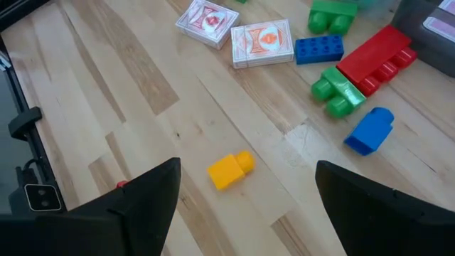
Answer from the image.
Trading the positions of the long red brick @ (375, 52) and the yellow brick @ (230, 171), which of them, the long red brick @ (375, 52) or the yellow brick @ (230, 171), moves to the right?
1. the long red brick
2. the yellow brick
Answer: 2
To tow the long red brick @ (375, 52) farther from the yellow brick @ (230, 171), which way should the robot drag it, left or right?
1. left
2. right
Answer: 2
